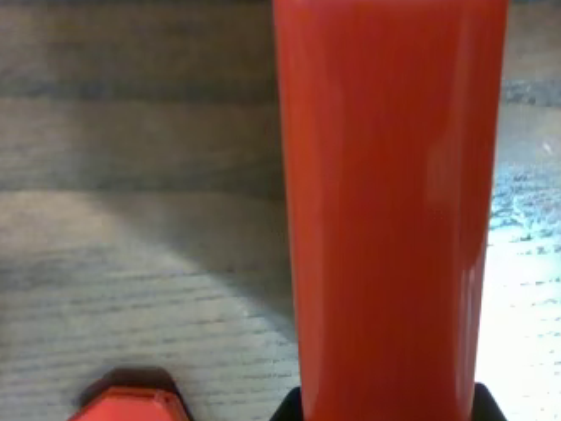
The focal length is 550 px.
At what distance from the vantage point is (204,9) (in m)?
0.078

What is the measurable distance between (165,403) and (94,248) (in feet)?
0.112

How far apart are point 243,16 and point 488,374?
0.262ft

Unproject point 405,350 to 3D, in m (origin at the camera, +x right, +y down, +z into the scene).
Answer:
(0.015, 0.017, 0.063)

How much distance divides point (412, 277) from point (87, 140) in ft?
0.184

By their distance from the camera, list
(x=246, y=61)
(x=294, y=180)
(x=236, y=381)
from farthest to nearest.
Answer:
(x=236, y=381) > (x=246, y=61) > (x=294, y=180)

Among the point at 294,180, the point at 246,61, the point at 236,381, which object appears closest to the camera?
the point at 294,180

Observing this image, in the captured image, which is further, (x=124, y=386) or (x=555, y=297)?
(x=124, y=386)

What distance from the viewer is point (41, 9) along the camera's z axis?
81mm

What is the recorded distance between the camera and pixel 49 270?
0.339 ft

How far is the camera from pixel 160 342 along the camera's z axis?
0.109 metres

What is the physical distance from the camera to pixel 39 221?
0.099 metres

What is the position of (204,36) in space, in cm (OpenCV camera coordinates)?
(-1.0, -2.4, 8.0)

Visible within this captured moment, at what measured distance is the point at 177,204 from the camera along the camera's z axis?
94 mm

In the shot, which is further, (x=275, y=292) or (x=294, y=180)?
(x=275, y=292)

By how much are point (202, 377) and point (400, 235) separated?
68 mm

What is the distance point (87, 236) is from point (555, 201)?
7.8cm

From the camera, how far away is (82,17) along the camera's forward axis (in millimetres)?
81

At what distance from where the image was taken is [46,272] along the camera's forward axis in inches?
4.08

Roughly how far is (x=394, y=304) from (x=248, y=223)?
3.8 centimetres

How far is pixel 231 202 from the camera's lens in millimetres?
92

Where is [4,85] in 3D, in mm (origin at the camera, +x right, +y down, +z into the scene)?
(-39, -18, 88)

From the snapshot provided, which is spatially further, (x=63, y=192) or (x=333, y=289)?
(x=63, y=192)
